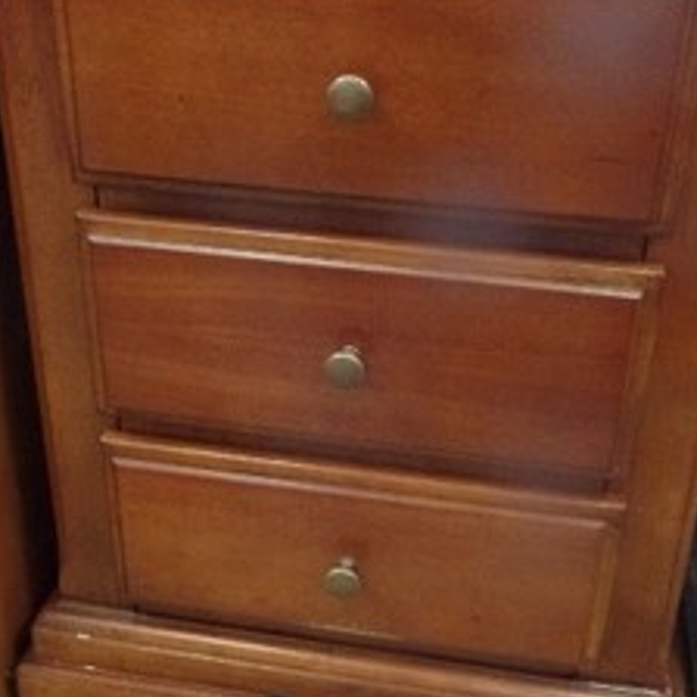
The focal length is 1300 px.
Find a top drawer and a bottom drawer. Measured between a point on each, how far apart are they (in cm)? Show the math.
Top drawer: at (381, 70), depth ≈ 69.2 cm
Bottom drawer: at (362, 555), depth ≈ 84.9 cm
Difference in the image plane ≈ 28.4 cm
Depth difference = 84.9 - 69.2 = 15.7 cm
Distance = √(difference in the image plane² + depth difference²) = √(28.4² + 15.7²) = 32.5 cm
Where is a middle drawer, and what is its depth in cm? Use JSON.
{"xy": [368, 343], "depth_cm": 77.1}
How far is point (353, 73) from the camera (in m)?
0.695
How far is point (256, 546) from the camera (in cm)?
86.4
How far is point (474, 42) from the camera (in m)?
0.678
